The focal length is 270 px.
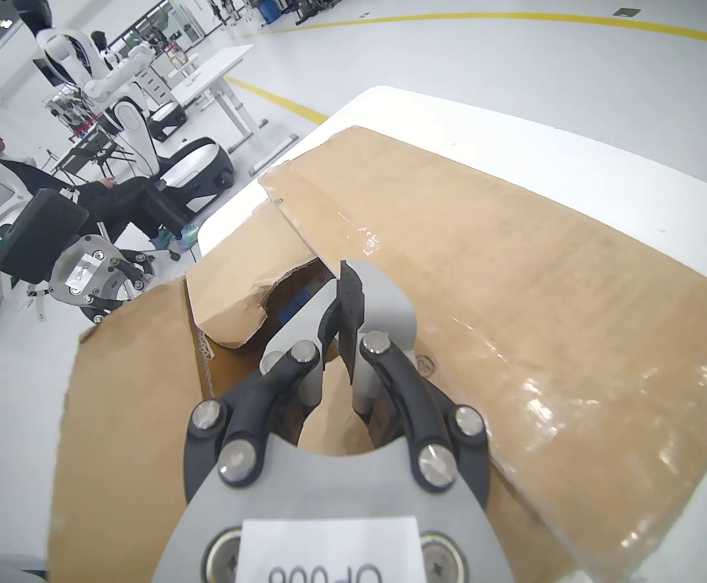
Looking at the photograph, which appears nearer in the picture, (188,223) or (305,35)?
(188,223)

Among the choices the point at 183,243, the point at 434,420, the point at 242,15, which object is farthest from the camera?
the point at 242,15

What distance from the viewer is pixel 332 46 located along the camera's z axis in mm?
2705

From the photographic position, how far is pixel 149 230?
5.829 feet

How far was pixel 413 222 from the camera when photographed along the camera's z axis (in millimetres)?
167

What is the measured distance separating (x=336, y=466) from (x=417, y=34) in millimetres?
2979

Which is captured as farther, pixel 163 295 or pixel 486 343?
pixel 163 295

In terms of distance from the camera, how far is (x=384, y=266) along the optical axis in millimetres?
154

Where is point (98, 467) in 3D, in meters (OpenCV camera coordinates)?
(-0.166, 0.126, 0.170)

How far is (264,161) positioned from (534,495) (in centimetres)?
226.3

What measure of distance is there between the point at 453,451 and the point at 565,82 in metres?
1.861

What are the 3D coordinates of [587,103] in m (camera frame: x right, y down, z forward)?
(1.115, -0.814, 1.055)

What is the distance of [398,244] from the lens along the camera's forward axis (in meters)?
0.161

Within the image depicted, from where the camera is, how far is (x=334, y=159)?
0.781 ft

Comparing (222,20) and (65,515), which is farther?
(222,20)

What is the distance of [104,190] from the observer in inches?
54.96

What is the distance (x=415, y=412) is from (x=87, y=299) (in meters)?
0.328

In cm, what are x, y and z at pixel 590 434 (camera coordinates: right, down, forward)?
(9.2, 5.5, 8.8)

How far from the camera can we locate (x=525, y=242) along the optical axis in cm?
13.6

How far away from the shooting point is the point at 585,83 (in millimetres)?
1110

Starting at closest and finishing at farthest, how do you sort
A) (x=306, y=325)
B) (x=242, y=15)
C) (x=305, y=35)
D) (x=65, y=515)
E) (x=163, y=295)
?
(x=306, y=325)
(x=65, y=515)
(x=163, y=295)
(x=305, y=35)
(x=242, y=15)

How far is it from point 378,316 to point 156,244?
7.461ft

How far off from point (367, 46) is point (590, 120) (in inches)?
85.79
